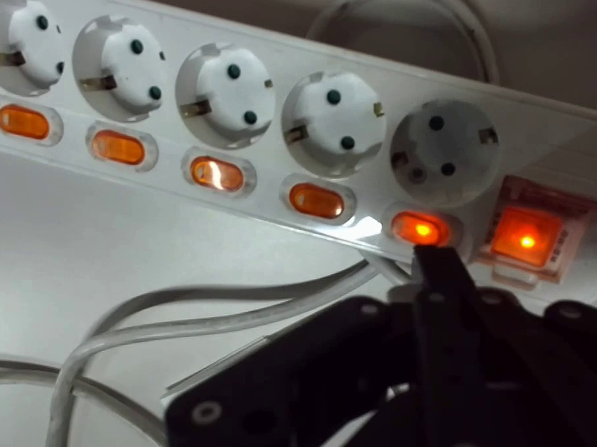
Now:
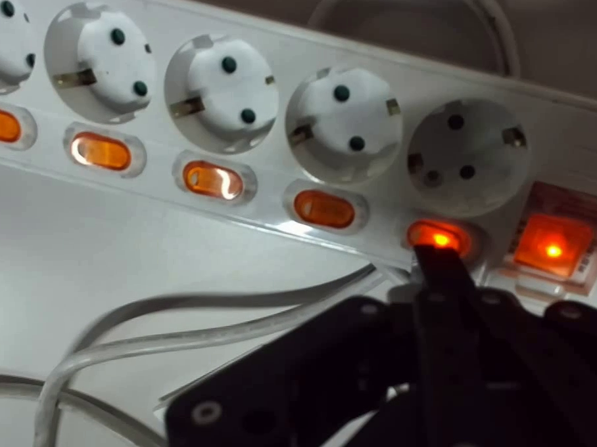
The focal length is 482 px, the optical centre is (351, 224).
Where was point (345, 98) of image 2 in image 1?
[337, 101]
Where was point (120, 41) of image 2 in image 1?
[139, 51]
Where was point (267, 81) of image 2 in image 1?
[266, 84]
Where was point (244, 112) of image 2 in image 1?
[246, 114]
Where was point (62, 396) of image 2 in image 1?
[76, 383]
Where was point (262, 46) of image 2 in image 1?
[261, 53]
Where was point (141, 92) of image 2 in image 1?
[156, 96]
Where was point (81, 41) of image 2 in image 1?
[105, 51]
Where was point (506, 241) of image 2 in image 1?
[483, 232]
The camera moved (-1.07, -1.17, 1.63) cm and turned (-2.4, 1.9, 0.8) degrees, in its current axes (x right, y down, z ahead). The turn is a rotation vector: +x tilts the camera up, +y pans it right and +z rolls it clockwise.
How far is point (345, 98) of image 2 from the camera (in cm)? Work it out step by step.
Match in image 1: (337, 101)
Lens distortion: small
With the camera's turn undone = (337, 101) rotated by (2.4, -1.9, -0.8) degrees = (319, 79)
Disparity in x = 319 - 345 = -26 px
Pixels from centre = 319 - 351 = -32 px
Depth = (focal length * move right - pixels from centre * move ahead) / disparity = (482 * (-1.07) - (-32) * 1.63) / (-26) = (-515.74 - (-52.16)) / (-26) = -463.58 / (-26) = 17.8 cm
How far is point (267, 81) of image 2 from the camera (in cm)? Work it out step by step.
Match in image 1: (266, 84)
Lens distortion: small
With the camera's turn undone = (266, 84) rotated by (2.4, -1.9, -0.8) degrees = (246, 62)
Disparity in x = 246 - 267 = -21 px
Pixels from centre = 246 - 351 = -105 px
Depth = (focal length * move right - pixels from centre * move ahead) / disparity = (482 * (-1.07) - (-105) * 1.63) / (-21) = (-515.74 - (-171.15)) / (-21) = -344.59 / (-21) = 16.4 cm
